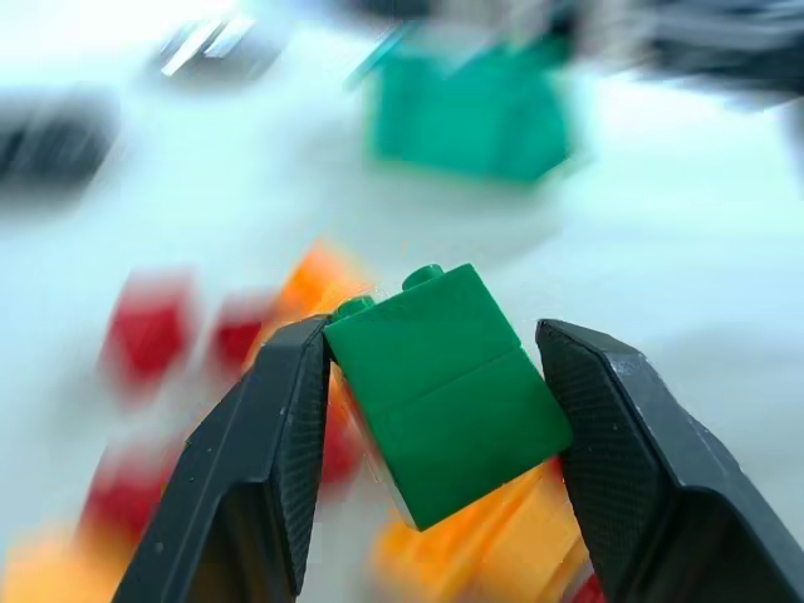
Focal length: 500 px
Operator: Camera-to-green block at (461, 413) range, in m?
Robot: approx. 0.087 m
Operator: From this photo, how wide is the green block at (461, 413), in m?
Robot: approx. 0.031 m
